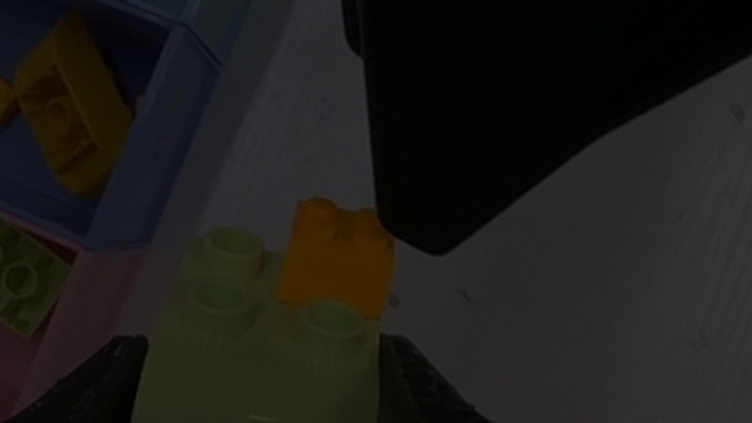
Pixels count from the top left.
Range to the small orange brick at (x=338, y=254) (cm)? 13.8 centimeters
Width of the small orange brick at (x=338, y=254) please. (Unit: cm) 1.6 centimeters
